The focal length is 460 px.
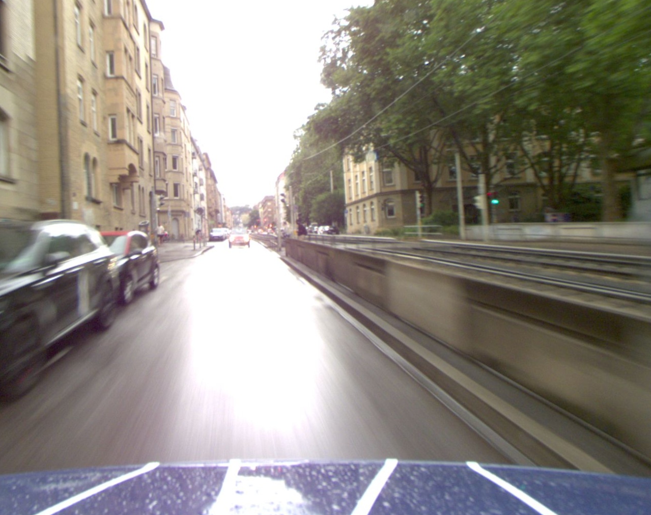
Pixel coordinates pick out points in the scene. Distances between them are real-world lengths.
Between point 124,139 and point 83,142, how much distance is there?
435 cm

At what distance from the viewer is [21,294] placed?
4071 mm

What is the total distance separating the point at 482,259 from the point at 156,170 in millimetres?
26567

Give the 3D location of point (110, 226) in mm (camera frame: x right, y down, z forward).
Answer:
(-11014, -1532, 21741)

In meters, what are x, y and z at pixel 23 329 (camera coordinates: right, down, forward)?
(-2.87, 0.69, 3.96)

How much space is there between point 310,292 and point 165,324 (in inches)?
134

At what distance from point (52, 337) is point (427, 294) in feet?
13.6

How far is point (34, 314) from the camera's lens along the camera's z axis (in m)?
4.23

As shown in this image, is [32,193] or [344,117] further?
[344,117]

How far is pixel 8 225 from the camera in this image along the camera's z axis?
11729mm

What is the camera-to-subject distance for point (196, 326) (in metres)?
7.56

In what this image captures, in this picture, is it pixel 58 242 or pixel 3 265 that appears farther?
pixel 3 265

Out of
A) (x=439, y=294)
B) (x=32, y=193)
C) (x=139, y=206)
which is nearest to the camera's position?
(x=439, y=294)

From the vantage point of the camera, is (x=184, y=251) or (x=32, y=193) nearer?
(x=32, y=193)

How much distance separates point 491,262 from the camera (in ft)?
53.7

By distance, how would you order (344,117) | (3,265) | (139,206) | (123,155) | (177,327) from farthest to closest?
(344,117), (139,206), (123,155), (177,327), (3,265)

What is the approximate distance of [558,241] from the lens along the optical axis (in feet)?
69.6

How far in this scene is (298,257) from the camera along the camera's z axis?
673 inches

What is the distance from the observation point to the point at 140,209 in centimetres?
2867

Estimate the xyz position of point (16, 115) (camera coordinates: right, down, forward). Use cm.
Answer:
(-939, -427, 1227)

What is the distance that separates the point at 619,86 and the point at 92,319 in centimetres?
2553

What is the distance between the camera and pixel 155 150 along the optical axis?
34848mm

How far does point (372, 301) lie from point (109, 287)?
4.15m
